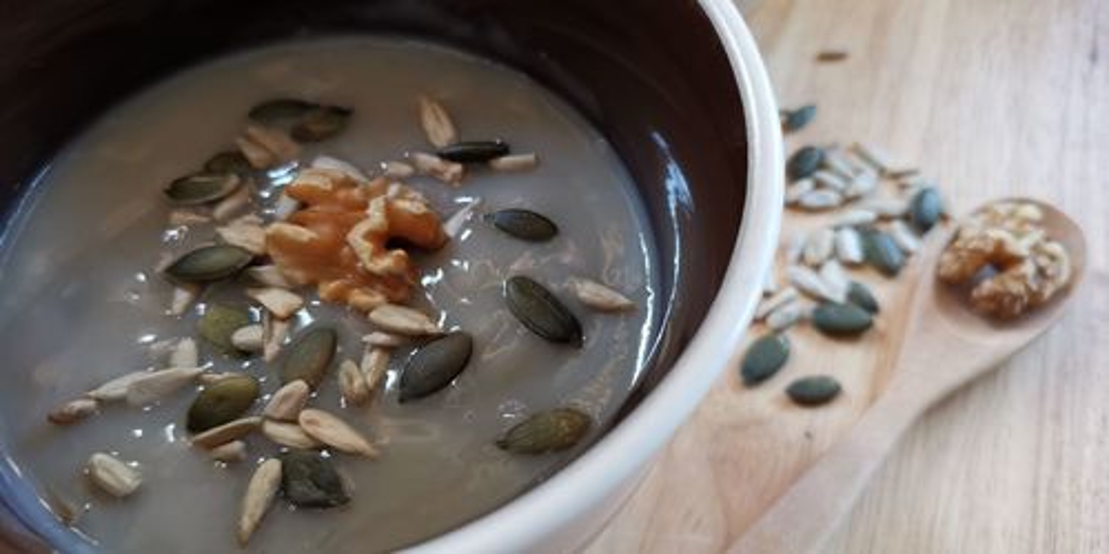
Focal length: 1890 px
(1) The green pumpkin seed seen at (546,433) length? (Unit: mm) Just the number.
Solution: 12
